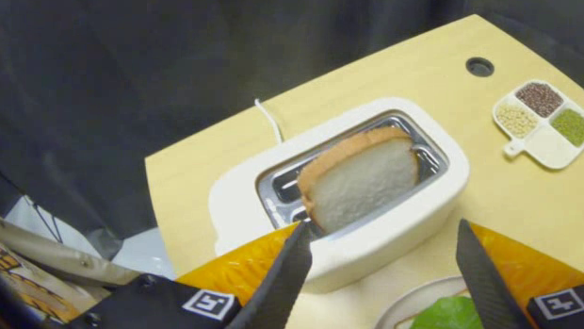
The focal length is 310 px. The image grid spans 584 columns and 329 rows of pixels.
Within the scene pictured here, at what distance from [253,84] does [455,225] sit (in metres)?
0.632

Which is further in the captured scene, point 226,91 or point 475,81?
point 226,91

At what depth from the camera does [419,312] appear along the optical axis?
0.939 ft

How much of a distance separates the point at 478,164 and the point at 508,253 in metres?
0.326

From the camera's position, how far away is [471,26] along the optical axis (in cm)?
51.7

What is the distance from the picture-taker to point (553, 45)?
431mm

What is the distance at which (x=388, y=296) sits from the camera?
32.1 centimetres

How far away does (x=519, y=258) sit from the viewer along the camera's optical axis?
0.089 meters

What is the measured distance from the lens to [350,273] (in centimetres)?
25.9

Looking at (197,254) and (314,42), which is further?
(314,42)

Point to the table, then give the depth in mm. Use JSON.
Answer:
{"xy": [539, 201], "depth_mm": 315}

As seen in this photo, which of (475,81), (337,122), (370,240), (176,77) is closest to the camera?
(370,240)

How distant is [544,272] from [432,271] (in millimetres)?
277

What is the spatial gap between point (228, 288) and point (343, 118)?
0.215 m

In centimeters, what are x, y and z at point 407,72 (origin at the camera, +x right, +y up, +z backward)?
(19.9, 18.6, -49.1)

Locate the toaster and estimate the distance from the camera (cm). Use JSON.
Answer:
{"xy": [350, 228], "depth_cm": 21.7}

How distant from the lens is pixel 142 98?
0.730m

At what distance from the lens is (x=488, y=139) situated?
1.253 feet

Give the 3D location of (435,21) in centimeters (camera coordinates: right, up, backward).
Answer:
(35.9, 43.0, -65.9)
